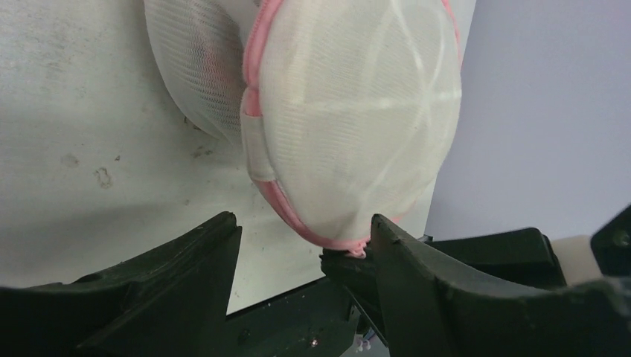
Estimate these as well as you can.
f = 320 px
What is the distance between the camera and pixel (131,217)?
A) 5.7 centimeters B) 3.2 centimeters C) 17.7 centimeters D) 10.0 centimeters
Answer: C)
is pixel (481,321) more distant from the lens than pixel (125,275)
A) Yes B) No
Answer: B)
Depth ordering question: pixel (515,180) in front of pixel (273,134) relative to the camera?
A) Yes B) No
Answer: B)
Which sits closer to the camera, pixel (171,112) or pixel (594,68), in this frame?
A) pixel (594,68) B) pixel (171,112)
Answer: B)
